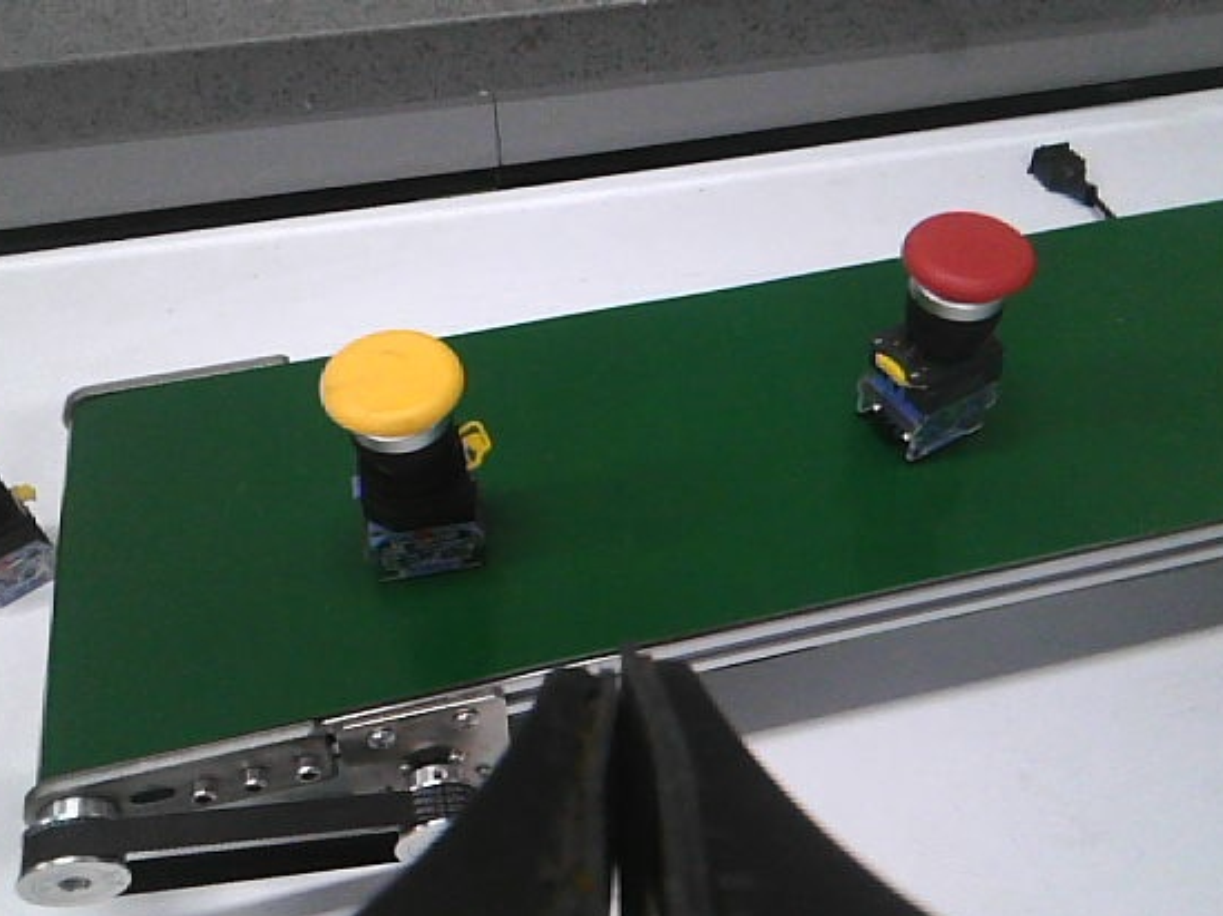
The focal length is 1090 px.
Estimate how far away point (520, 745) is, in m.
0.093
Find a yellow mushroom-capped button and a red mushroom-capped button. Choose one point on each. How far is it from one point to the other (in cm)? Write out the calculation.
Yellow mushroom-capped button: pixel (390, 384), depth: about 28.6 cm
Red mushroom-capped button: pixel (970, 257), depth: about 32.4 cm
Gap in the image plane: about 16.8 cm
Depth gap = 32.4 - 28.6 = 3.8 cm
Distance = sqrt(gap in the image plane^2 + depth gap^2) = sqrt(16.8^2 + 3.8^2) = 17.2 cm
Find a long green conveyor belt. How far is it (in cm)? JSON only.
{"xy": [687, 480], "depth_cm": 37.0}
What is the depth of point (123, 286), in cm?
53.4
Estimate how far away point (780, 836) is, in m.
0.078
